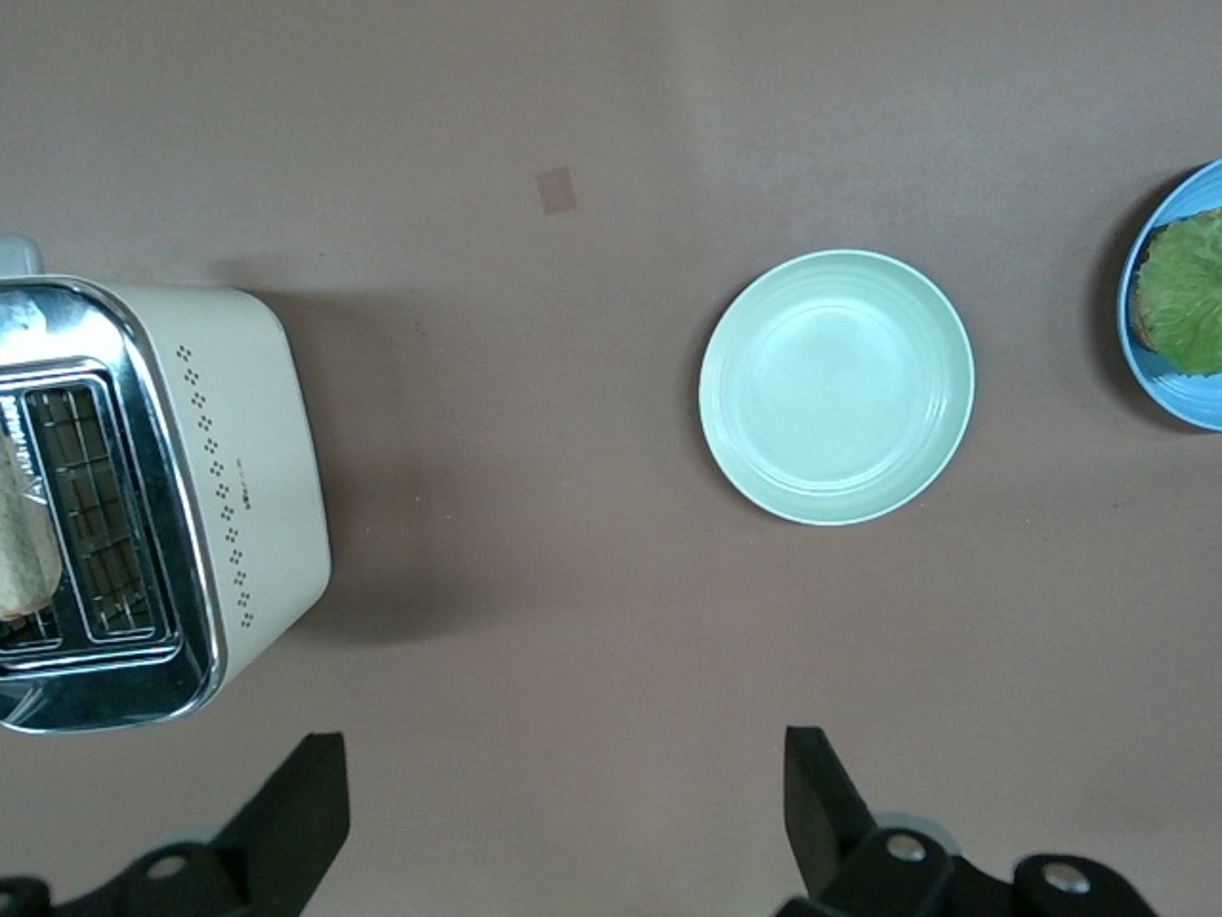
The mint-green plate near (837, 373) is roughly 7.9 in across.
